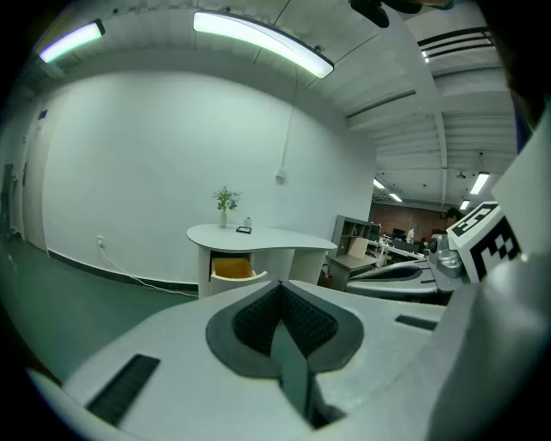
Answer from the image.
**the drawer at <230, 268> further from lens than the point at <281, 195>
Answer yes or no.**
No.

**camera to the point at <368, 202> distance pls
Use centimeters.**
Roughly 211.7 cm.

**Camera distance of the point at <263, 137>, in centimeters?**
Roughly 115.7 cm.

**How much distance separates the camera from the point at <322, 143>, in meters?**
Roughly 1.463 m.

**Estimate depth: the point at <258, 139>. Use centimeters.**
Roughly 114.4 cm.

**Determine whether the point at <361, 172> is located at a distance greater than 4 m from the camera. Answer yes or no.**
No.

